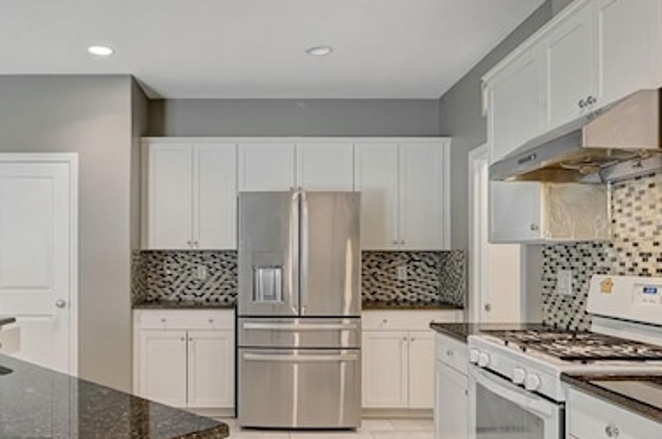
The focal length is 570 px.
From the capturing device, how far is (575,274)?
9.15 feet

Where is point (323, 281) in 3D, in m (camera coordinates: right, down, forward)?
(-0.07, 0.47, 4.19)

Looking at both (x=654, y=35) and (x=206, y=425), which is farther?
(x=654, y=35)

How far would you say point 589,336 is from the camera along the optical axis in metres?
2.49

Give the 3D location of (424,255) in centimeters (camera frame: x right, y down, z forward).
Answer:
(79, 33, 509)

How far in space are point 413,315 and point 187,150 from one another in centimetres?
224

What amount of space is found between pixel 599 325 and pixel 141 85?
11.8ft

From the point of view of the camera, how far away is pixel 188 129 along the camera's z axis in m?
4.84

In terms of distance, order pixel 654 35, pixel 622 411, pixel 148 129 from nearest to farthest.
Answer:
pixel 622 411, pixel 654 35, pixel 148 129

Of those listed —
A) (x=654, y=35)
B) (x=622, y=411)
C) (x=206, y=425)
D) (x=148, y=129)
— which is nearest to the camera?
(x=206, y=425)

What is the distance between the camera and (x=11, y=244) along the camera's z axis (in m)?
3.97

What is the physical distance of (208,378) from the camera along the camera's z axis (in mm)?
4314

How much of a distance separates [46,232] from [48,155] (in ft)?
1.90

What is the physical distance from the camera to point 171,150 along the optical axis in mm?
4542

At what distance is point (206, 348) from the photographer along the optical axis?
4.32 m

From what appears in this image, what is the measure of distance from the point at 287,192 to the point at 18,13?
2069 mm

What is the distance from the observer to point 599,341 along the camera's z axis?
2333 millimetres

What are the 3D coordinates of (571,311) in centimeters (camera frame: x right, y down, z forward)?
(109, 43, 277)

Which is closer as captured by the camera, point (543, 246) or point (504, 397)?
point (504, 397)

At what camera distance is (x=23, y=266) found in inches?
156

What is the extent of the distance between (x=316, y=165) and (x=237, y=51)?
3.97 feet

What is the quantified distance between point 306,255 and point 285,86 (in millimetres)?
1426

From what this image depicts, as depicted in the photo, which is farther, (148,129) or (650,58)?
(148,129)
